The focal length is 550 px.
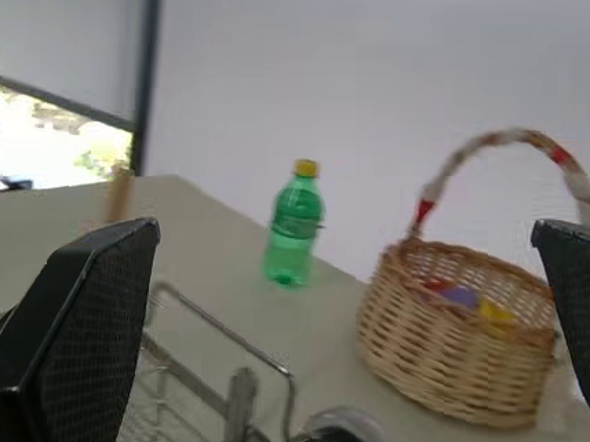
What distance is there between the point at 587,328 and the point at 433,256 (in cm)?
57.8

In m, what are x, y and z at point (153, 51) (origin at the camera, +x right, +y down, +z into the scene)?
(-0.316, -0.379, 1.183)

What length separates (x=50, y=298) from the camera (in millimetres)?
67

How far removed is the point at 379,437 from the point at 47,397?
22.6cm

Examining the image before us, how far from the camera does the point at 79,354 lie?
0.219ft

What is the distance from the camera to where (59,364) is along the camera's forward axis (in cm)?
6.2

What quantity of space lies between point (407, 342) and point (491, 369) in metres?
0.079

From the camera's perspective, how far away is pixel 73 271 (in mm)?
71

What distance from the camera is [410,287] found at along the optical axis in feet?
1.815

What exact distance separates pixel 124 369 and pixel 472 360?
0.458m

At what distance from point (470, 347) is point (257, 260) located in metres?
0.331

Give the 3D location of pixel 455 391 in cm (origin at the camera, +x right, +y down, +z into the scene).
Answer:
(14.3, 15.3, 50.4)

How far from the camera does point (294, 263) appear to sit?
2.261 feet

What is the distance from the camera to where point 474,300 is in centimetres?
61.0

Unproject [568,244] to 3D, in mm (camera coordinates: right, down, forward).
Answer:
(46, 4, 96)

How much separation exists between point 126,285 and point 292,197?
0.583 m

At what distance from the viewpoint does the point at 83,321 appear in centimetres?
6.8

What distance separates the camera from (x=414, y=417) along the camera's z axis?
0.494 m
